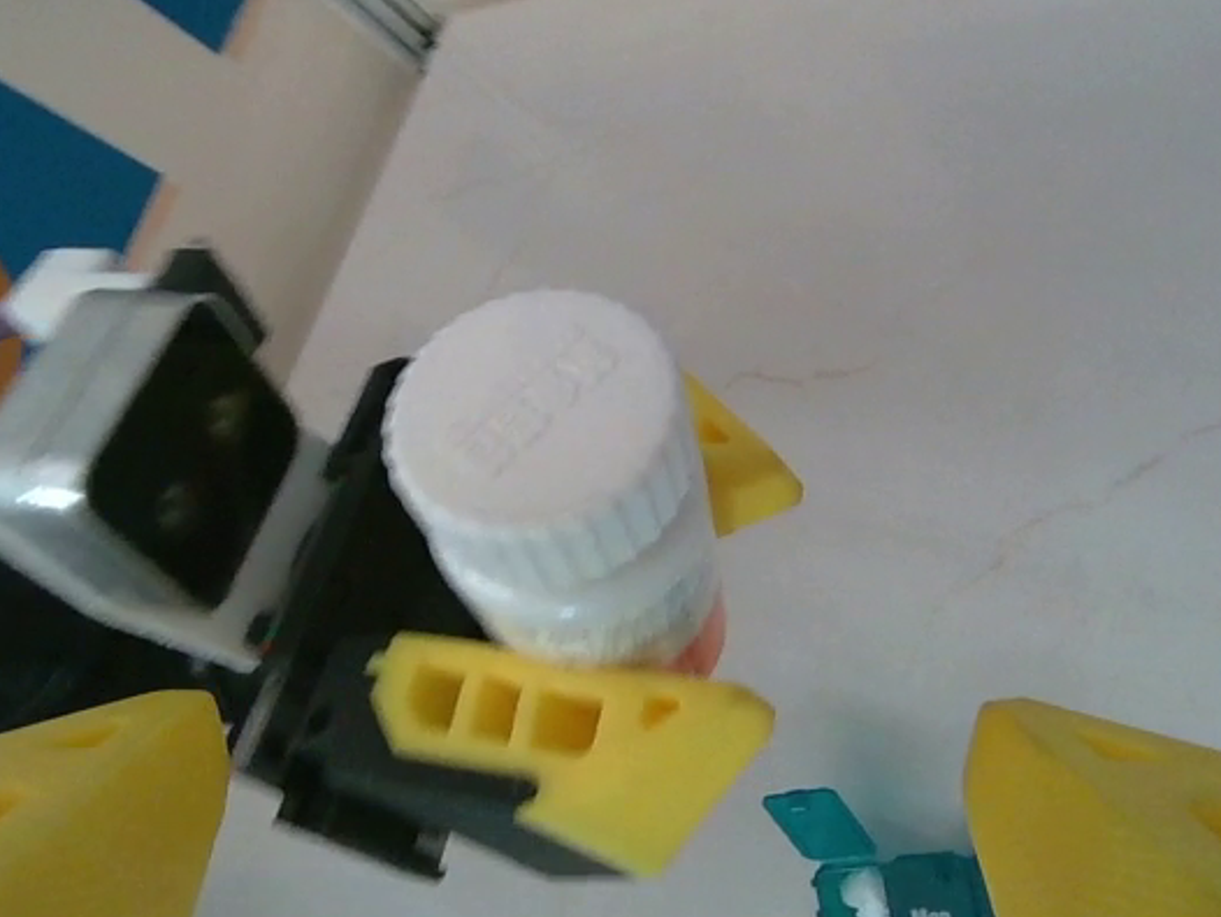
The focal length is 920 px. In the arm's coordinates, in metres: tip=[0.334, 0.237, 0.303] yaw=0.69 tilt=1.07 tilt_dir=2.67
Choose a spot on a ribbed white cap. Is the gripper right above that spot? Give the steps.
Ribbed white cap: at (537, 437)
Going straight down, the gripper lands at: (1103, 838)
Error right in the picture ≈ -0.010 m
Error up in the picture ≈ 0.038 m
Picture right, in the arm's axes = (cos(yaw), sin(yaw)) = (cos(0.69), sin(0.69)) = (0.771, 0.637)
Picture up, in the arm's axes = (-sin(yaw), cos(yaw)) = (-0.637, 0.771)
Move = error right × picture right + error up × picture up = -0.010 × (0.771, 0.637) + 0.038 × (-0.637, 0.771) = (-0.032, 0.023) m
New position = tip + move = (0.334, 0.237) + (-0.032, 0.023) = (0.302, 0.260) m
Distance to move = √((-0.032)² + 0.023²) = 0.039 m
Lined up (within 0.02 m)? 0.039 ≥ 0.02, so no
